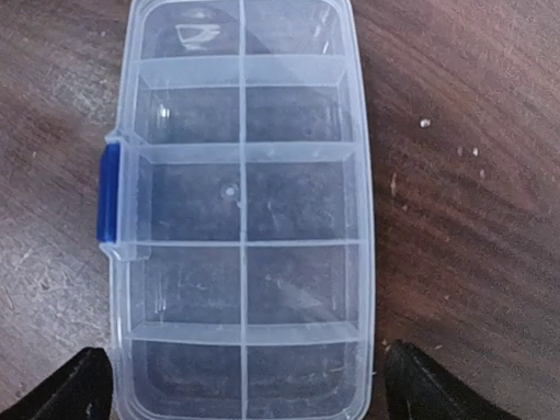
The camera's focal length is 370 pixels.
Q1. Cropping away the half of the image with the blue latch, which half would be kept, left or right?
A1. right

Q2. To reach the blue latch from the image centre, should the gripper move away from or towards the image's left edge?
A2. towards

